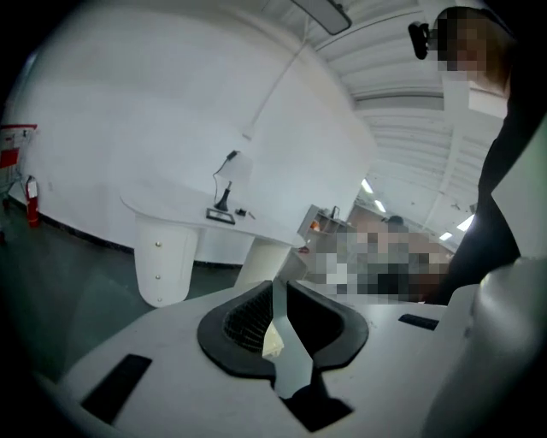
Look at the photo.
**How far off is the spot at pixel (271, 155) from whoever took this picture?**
The camera sees the spot at pixel (271, 155) at a depth of 3.6ft.

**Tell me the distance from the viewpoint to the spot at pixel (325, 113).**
Looking through the camera, the spot at pixel (325, 113) is about 3.7ft away.

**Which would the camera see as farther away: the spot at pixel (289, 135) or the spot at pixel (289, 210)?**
Between the spot at pixel (289, 135) and the spot at pixel (289, 210), the greater distance from the camera belongs to the spot at pixel (289, 210).

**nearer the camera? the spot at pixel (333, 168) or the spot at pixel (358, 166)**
From the camera's viewpoint, the closer of the spot at pixel (333, 168) and the spot at pixel (358, 166) is the spot at pixel (333, 168).

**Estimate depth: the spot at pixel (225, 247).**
The camera sees the spot at pixel (225, 247) at a depth of 4.1ft.

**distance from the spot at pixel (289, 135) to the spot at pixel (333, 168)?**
A straight line from the spot at pixel (289, 135) to the spot at pixel (333, 168) would be 2.5ft long.

